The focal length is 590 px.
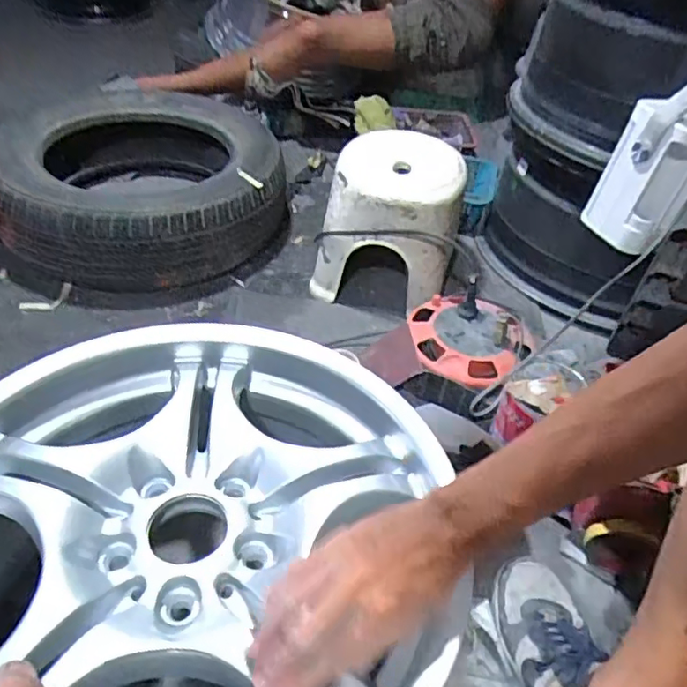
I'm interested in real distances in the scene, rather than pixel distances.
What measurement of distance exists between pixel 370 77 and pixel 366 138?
574 mm

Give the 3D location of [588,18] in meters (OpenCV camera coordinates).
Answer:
(0.355, -0.471, 0.860)

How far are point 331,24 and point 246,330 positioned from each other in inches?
37.98

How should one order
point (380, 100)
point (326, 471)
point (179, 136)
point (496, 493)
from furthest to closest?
point (380, 100)
point (179, 136)
point (326, 471)
point (496, 493)

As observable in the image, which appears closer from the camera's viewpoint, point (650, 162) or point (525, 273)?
point (650, 162)

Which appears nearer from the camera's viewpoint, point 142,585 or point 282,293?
point 142,585

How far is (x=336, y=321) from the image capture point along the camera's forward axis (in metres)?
1.029

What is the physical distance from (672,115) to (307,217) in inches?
29.19

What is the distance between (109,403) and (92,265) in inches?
16.38

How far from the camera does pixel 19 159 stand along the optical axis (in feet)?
3.302

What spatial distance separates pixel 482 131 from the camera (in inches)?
56.63

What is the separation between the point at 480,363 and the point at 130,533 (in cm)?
54.9

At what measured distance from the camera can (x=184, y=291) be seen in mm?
1036

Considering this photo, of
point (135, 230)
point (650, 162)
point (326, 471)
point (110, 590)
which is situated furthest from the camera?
point (135, 230)

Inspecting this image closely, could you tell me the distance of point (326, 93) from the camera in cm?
155.6

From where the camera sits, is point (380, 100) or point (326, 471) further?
point (380, 100)

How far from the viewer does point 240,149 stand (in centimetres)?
115.4

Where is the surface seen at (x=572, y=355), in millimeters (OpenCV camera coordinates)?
(401, 22, 1037)

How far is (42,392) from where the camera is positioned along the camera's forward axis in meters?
0.578

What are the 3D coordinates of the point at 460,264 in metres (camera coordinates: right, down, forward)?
(0.226, -0.153, 1.139)

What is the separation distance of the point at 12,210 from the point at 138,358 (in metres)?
0.471

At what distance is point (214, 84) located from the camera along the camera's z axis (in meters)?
1.438

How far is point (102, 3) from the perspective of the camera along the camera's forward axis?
1.884 m
